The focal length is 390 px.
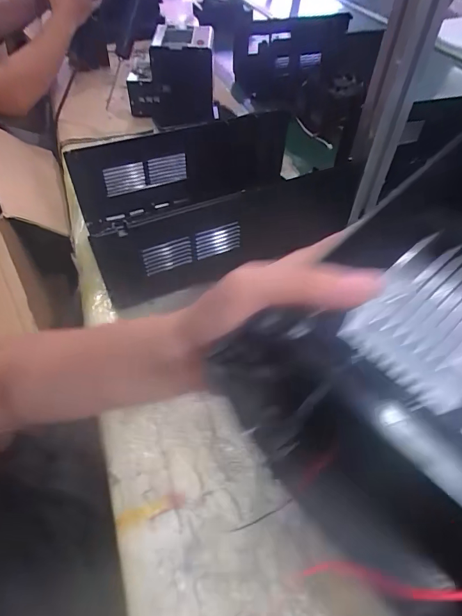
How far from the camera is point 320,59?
1.020m

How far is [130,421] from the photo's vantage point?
1.358 ft

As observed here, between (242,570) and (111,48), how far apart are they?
1332 millimetres

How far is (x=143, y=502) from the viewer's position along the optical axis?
36.3 centimetres

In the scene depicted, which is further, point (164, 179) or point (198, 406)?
point (164, 179)

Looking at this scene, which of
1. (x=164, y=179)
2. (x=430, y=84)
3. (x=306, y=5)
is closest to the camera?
(x=164, y=179)

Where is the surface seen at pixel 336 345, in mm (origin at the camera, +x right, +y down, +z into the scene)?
(58, 21, 218)

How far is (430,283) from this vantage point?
0.205 m

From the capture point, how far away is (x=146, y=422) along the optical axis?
413 millimetres

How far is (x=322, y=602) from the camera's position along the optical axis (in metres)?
0.315

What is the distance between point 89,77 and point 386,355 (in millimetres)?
1110

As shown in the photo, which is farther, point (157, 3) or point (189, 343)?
point (157, 3)

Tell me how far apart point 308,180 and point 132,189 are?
27.7 cm

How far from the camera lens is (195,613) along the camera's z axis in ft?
1.020

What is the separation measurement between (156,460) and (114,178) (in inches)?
16.07

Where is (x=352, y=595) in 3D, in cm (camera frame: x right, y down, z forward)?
(9.8, 23.3, 31.7)

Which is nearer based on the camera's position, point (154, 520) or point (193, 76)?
point (154, 520)

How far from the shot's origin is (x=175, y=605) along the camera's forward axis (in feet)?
1.029

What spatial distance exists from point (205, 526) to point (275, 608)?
0.083 meters

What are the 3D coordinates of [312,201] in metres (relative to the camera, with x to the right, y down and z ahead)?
(0.106, -0.139, 0.510)

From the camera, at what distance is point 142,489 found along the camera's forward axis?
369 mm

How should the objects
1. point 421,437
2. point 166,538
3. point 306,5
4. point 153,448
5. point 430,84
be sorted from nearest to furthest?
point 421,437, point 166,538, point 153,448, point 430,84, point 306,5

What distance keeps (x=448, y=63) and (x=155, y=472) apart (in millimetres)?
1347
